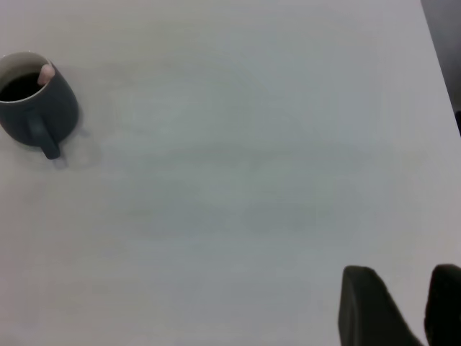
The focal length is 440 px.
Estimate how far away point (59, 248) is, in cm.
48.5
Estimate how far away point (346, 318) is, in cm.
9.9
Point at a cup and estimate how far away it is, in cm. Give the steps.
Location: (34, 101)
Edge pixels: (39, 55), (39, 147)
Span in the image = 147 - 55 = 92 px
True span ≈ 11.1 cm
Depth = focal length × true span / span in the image = 440 × 11.1 / 92 = 53.1 cm
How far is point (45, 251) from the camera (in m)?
0.48
